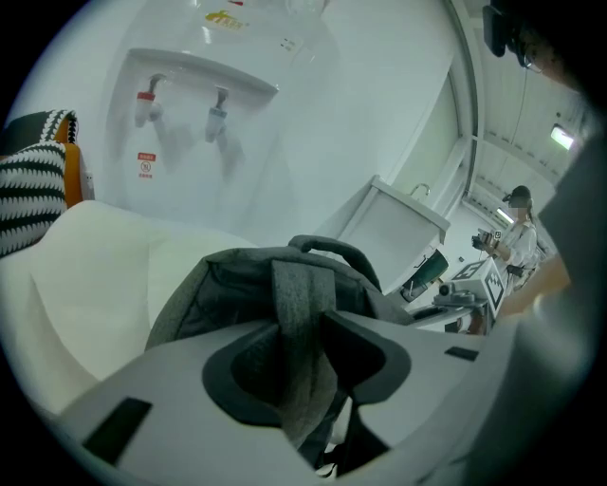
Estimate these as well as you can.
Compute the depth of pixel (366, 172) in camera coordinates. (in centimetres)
74.5 cm
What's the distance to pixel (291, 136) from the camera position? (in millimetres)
469 mm
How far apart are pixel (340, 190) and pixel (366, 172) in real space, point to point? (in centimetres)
20.2 cm
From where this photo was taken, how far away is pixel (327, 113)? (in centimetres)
45.7 cm
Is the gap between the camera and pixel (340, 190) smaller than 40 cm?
no
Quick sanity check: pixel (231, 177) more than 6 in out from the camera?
yes
